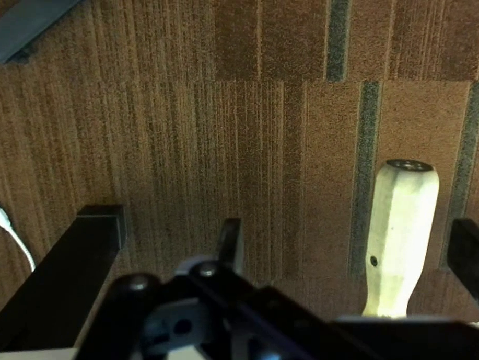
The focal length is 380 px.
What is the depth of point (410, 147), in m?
1.07
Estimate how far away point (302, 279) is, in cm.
116.7
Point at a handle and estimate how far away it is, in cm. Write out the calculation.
Position in the image: (402, 236)
Opposite edges: (368, 235), (428, 243)
Size in the image = √((428 − 368)² + (243 − 235)²) = 61 px
Physical size ≈ 3.4 cm
Distance from the camera = focal length × physical size ÷ size in the image = 380 × 3.4 ÷ 61 = 21.2 cm
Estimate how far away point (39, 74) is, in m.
0.88
